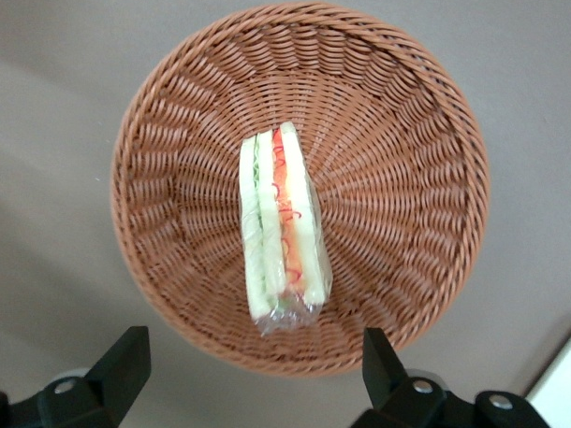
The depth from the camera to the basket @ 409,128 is 11.8 inches.
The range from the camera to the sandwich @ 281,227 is 9.5 inches.
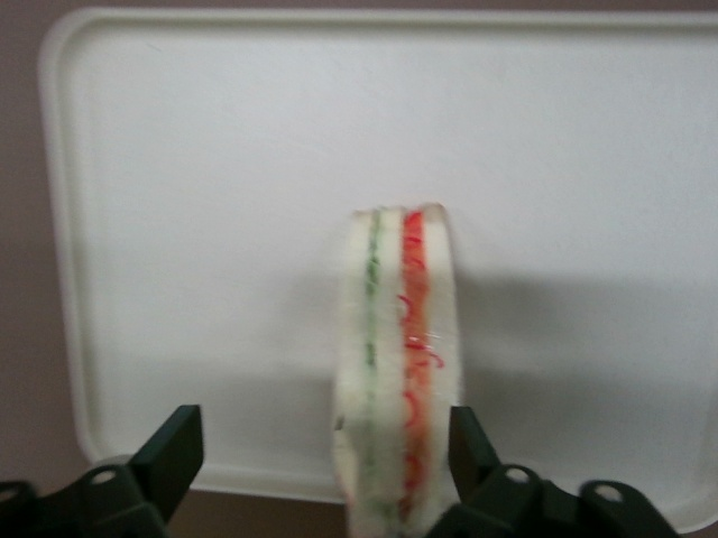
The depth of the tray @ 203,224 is 9.4 inches.
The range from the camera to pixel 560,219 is 8.7 inches.
